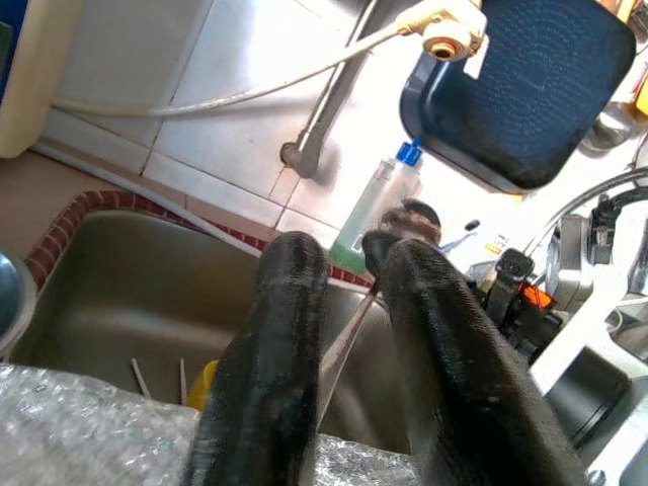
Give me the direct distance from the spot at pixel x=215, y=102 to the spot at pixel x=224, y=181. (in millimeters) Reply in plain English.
Close to 102 millimeters.
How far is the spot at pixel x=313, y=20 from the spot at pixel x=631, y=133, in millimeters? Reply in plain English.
About 565 millimeters.
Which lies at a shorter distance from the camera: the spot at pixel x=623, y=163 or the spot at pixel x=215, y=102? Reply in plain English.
The spot at pixel x=215, y=102, I think.
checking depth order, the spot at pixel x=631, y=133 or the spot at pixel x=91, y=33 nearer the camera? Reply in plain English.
The spot at pixel x=91, y=33 is closest.
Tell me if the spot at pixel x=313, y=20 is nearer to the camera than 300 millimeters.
No.
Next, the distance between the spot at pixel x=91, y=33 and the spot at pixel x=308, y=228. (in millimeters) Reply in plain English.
The distance is about 353 millimeters.
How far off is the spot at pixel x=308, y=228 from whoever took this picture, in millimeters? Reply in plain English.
Roughly 616 millimeters from the viewpoint.
